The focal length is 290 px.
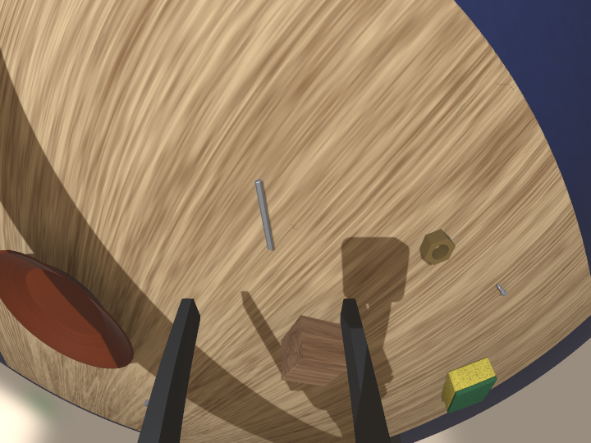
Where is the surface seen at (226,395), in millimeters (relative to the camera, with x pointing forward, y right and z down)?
(306, -83, 211)

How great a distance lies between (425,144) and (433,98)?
25mm

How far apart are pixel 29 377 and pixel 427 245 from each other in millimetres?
736

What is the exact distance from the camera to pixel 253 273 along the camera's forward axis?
0.187m

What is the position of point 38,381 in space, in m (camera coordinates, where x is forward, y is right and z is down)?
(0.369, -0.526, 0.326)

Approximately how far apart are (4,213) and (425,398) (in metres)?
0.546

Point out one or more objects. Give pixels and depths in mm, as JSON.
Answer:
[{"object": "plate", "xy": [61, 312], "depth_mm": 212}, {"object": "bolt", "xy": [502, 290], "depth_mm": 208}, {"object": "sponge", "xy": [468, 385], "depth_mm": 275}, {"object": "nut", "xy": [439, 252], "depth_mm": 176}, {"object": "block", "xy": [312, 352], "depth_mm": 188}]

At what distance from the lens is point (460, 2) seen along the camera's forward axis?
1.913 feet

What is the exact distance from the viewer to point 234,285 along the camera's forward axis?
7.58 inches

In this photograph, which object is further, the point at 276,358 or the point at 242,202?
the point at 276,358

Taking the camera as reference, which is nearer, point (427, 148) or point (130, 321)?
point (427, 148)

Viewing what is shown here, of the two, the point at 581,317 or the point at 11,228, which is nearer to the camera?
the point at 11,228

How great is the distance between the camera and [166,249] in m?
0.174

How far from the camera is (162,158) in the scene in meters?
0.139

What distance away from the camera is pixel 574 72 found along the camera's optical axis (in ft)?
2.126

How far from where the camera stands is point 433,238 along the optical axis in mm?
168

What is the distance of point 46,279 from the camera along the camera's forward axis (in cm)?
18.6
